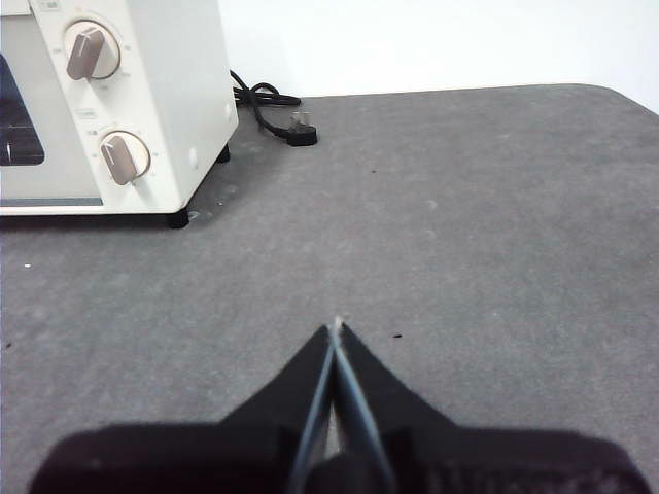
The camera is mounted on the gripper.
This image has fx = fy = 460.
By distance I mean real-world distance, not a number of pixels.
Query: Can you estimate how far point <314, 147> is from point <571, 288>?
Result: ~33.4cm
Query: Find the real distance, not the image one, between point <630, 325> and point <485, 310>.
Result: ~8.6cm
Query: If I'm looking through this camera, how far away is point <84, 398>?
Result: ~25.8cm
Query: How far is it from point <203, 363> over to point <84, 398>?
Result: ~6.4cm
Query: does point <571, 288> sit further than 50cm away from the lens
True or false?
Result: false
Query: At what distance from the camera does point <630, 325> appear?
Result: ~28.8cm
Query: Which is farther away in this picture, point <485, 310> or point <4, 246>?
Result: point <4, 246>
